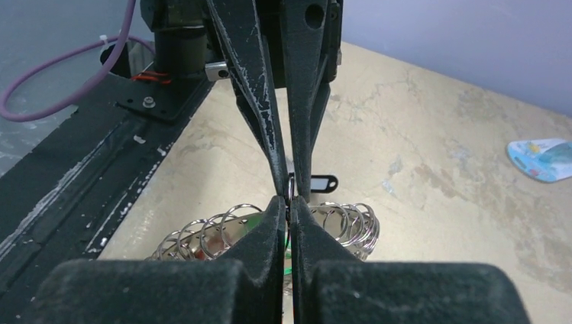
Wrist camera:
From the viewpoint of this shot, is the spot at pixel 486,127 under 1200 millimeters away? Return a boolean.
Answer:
true
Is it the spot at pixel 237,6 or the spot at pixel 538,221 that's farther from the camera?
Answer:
the spot at pixel 538,221
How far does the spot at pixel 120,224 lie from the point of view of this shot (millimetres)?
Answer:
293 millimeters
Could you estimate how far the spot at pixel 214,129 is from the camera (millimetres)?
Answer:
393 millimeters
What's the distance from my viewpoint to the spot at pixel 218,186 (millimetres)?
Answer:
342 millimeters
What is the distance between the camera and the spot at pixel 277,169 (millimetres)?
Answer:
145 millimeters
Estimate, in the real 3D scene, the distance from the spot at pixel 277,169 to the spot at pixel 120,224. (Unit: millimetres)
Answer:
212 millimeters
